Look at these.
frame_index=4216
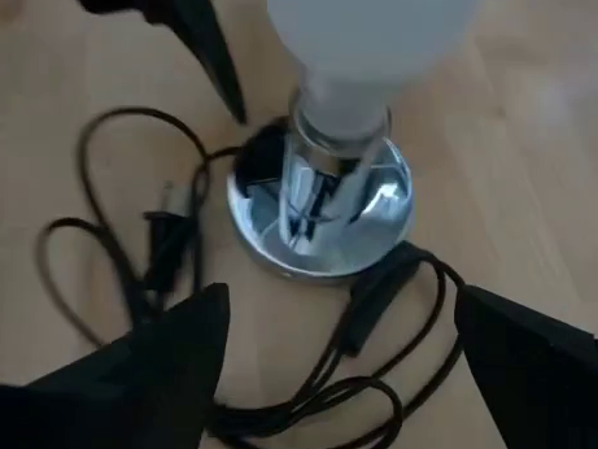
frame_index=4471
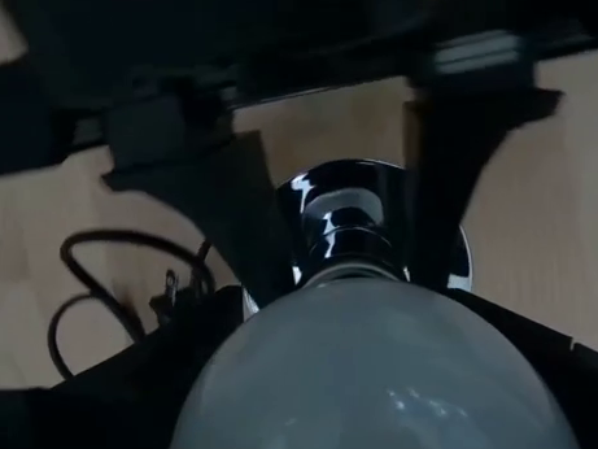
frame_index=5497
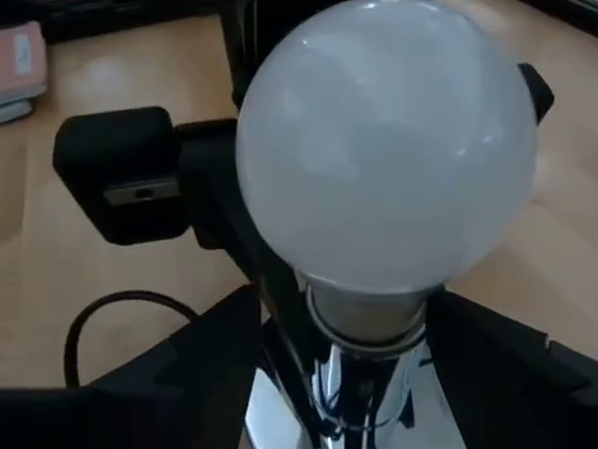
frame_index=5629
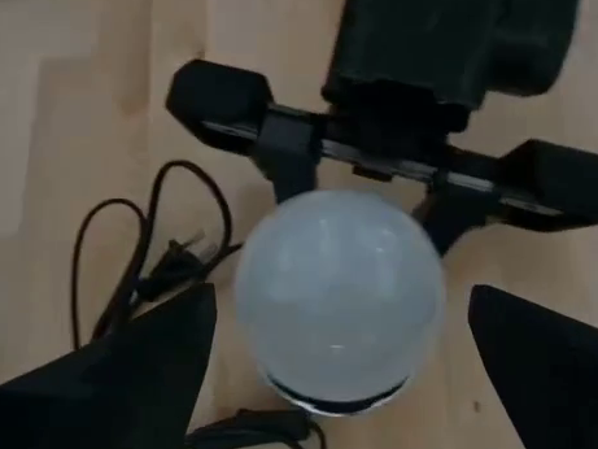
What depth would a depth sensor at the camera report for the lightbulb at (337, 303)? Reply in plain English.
Its depth is about 99 mm.
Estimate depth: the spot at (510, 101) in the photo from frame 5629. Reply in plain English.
It's about 268 mm away.
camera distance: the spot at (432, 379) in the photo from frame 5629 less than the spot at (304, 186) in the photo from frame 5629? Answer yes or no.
No
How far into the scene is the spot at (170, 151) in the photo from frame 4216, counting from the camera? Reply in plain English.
Estimated at 249 mm.
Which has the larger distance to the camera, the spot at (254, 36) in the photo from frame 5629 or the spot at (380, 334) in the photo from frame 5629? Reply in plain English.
The spot at (254, 36) in the photo from frame 5629 is the farther one.
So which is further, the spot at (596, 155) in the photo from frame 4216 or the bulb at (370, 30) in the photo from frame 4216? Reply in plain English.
Probably the spot at (596, 155) in the photo from frame 4216.
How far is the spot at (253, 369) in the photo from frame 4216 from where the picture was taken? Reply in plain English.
Somewhere near 204 mm.
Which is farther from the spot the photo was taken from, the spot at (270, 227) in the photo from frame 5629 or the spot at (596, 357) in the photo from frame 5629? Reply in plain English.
Farther: the spot at (270, 227) in the photo from frame 5629
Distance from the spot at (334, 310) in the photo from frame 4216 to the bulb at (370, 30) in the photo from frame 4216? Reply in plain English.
Estimated: 153 mm.
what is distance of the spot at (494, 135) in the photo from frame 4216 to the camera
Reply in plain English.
268 mm or so.
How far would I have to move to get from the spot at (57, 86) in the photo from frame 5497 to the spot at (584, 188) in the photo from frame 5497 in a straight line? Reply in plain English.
~411 mm
